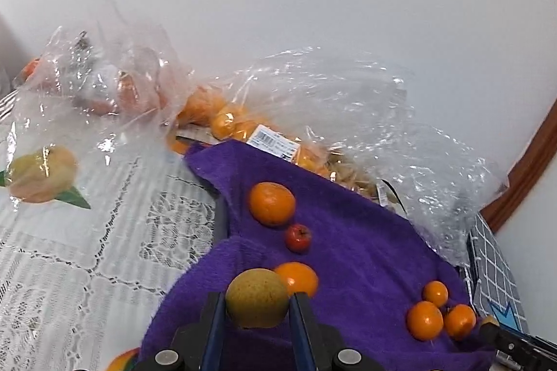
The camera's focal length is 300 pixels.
Operator: Please check if the yellow-green round fruit at (257, 298)'s width goes beyond 5 cm. Return a boolean.
Robot: false
Operator: Given the purple towel and the small red fruit at (299, 237), return the one closer to the camera.
Robot: the small red fruit
Operator: How much distance separates the camera from the yellow-green round fruit at (257, 298), in centimeters?
Robot: 12 cm
